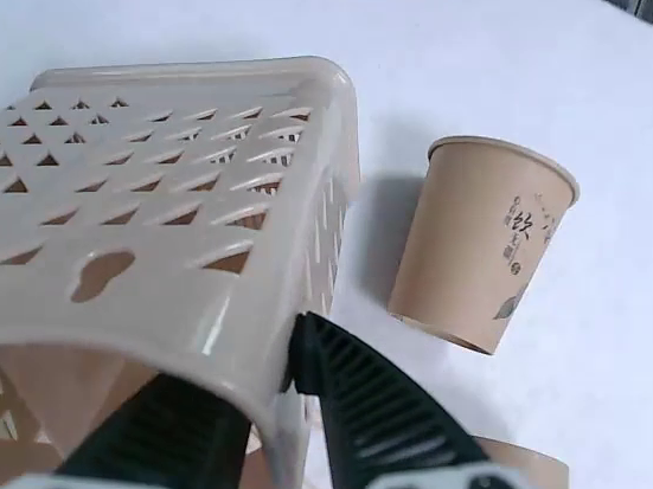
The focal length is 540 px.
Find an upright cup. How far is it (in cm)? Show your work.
Pixel: (484, 245)
Edges: (416, 211), (536, 267)
Apparent span = √((536 − 416)² + (267 − 211)²) = 132 px
Real span ≈ 6.0 cm
Distance from the camera = focal length × real span ÷ apparent span = 540 × 6.0 ÷ 132 = 24.5 cm
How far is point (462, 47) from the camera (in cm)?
33.4
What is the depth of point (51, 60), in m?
0.312
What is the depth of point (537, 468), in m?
0.220
